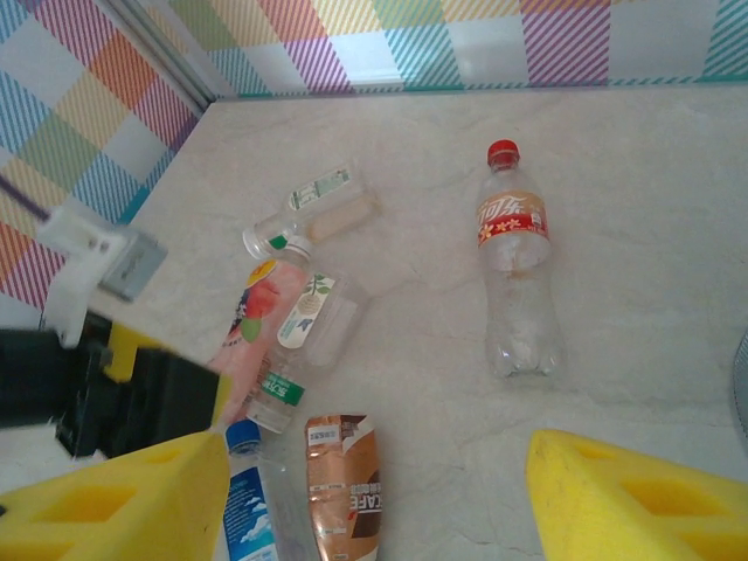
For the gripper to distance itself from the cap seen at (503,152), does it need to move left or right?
left
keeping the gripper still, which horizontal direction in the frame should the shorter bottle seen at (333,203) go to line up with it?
right
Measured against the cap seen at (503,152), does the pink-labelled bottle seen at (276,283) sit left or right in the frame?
left
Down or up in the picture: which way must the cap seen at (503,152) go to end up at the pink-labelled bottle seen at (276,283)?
down
